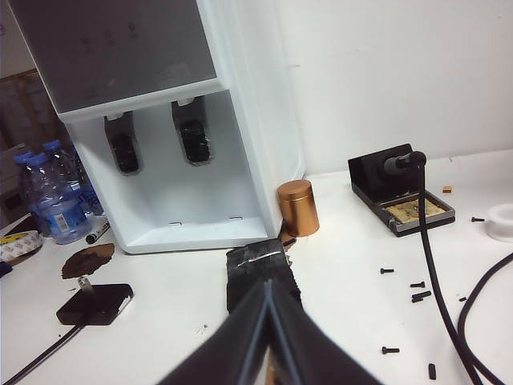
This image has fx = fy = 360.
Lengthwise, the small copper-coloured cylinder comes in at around 0.074 meters.
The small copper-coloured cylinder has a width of 0.043 meters.
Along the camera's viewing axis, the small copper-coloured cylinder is 0.454 meters out.
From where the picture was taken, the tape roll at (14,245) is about 0.616 meters away.
